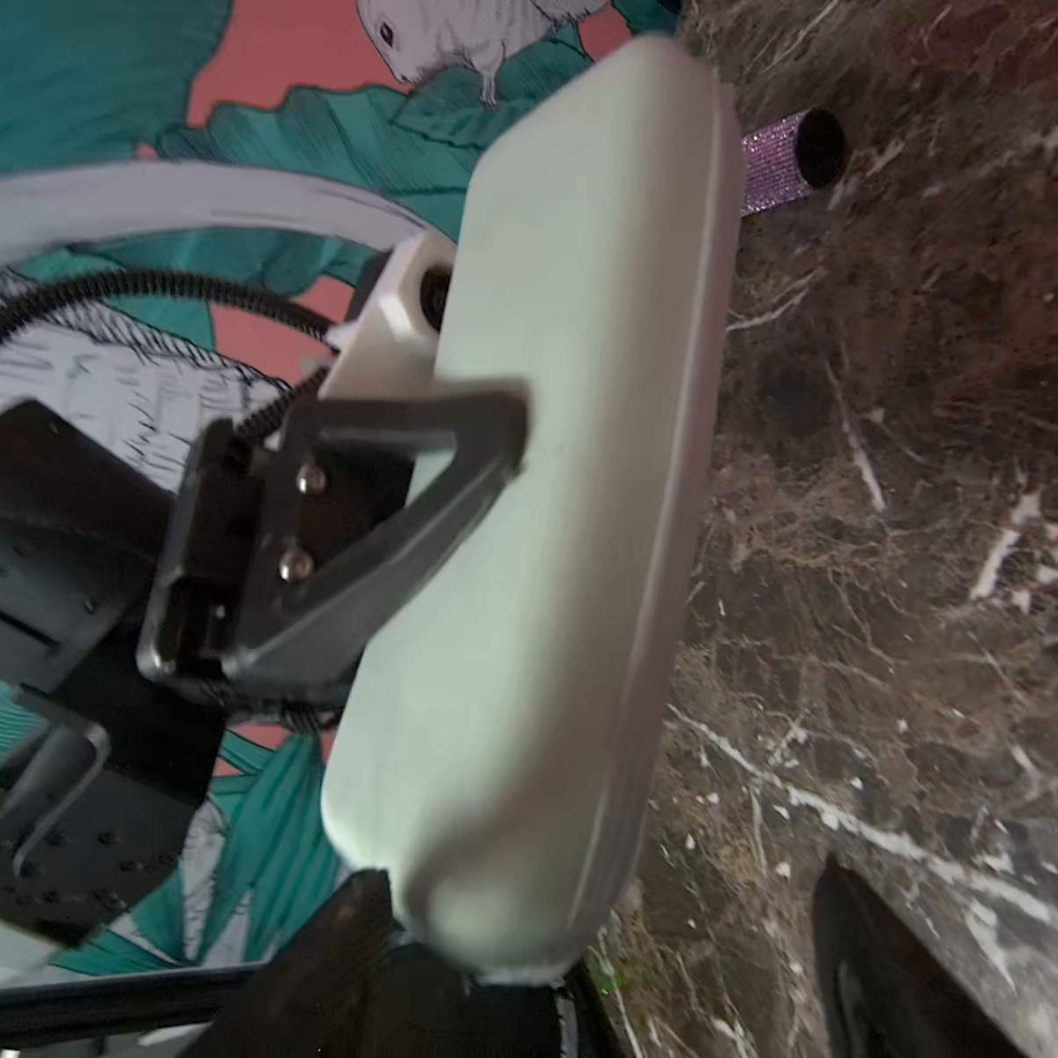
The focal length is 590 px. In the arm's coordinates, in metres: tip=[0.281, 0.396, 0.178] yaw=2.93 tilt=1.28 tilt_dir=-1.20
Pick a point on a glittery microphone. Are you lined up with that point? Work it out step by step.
Glittery microphone: pixel (796, 152)
Where the gripper would land if lowered vertically: (628, 888)
Error right in the image: about -0.023 m (measured parallel to the ground, though from here the point appears right of the landing spot)
Error up in the image: about 0.303 m
Image right, in the arm's axes = (cos(yaw), sin(yaw)) = (cos(2.93), sin(2.93)) = (-0.978, 0.210)
Image up, in the arm's axes = (-sin(yaw), cos(yaw)) = (-0.210, -0.978)
Move = error right * image right + error up * image up = -0.023 * (-0.978, 0.210) + 0.303 * (-0.210, -0.978) = (-0.041, -0.301) m
Goal = tip + move = (0.281, 0.396) + (-0.041, -0.301) = (0.240, 0.095) m
Distance to move = sqrt((-0.041)^2 + (-0.301)^2) = 0.304 m
Lined up (within 0.02 m)? 0.304 >= 0.02, so no
